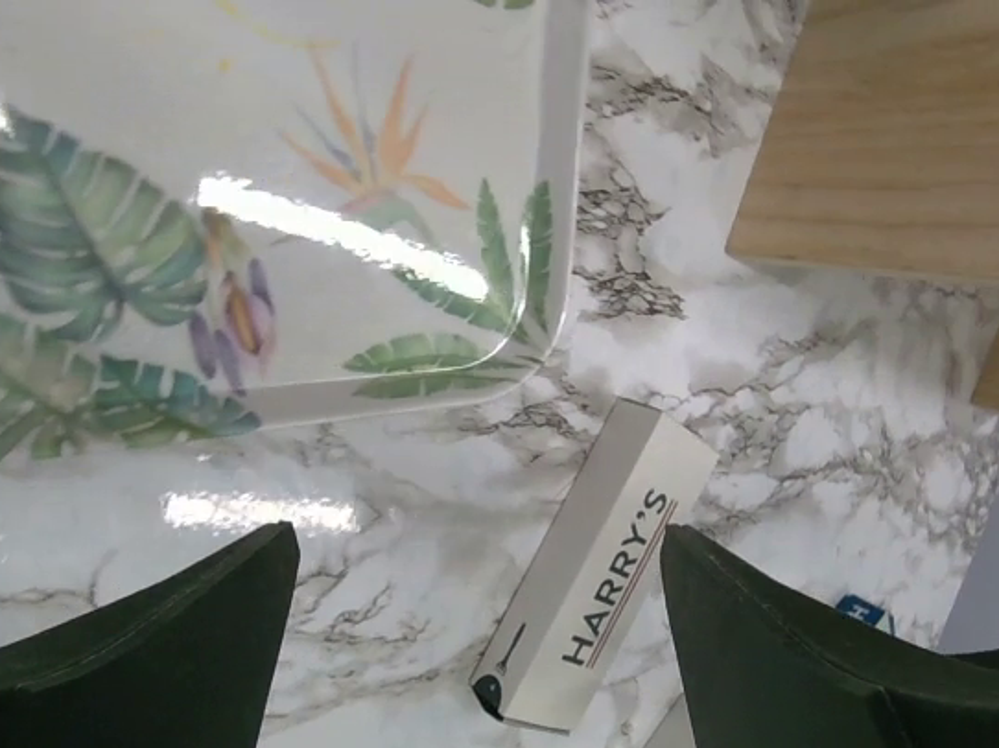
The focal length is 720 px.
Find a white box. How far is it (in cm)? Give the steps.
Position in the image: (590, 575)
Endpoints: (516, 723), (675, 422)
Apparent size = sqrt((675 - 516)**2 + (723 - 422)**2) = 340 px
True size ~ 16.5 cm
Depth = focal length * true size / apparent size = 720 * 16.5 / 340 = 34.9 cm
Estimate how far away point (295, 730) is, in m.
0.314
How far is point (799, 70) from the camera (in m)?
0.368
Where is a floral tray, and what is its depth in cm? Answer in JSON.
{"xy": [205, 216], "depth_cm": 22.8}
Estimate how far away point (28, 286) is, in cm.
20.6
